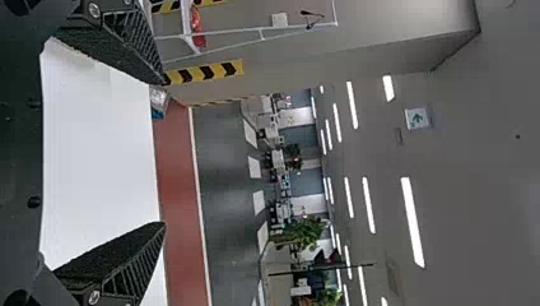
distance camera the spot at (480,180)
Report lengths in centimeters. about 238.7 centimeters
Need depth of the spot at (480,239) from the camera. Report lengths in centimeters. about 249.6 centimeters
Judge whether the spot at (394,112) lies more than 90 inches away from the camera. yes
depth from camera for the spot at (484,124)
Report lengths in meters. about 2.243 meters
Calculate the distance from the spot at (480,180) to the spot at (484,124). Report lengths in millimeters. about 501 millimeters
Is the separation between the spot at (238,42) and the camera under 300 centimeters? yes
